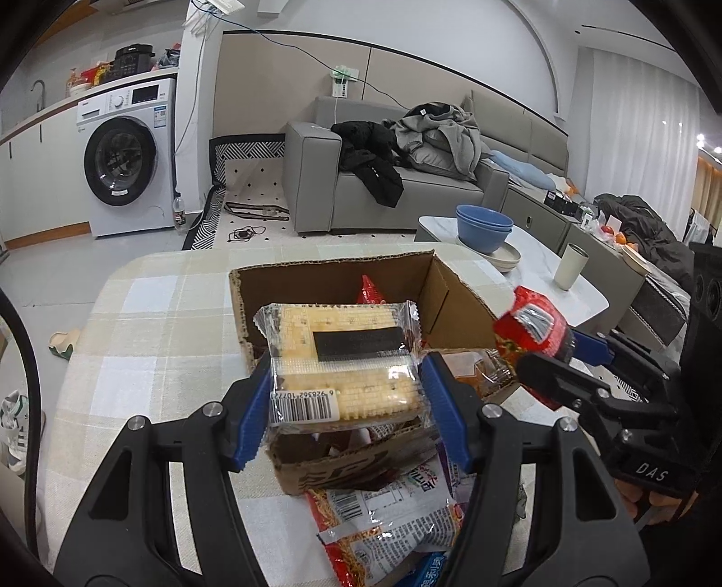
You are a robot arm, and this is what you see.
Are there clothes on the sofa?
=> Yes, there are clothes piled on the sofa.
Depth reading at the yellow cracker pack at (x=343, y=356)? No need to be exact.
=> 115 mm
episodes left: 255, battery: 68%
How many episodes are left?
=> There are 255 episodes left.
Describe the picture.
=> A gripper holds a clear-wrapped pack of crackers over an open cardboard box on a checked tablecloth, with a living area behind it.
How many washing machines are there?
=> Just one.
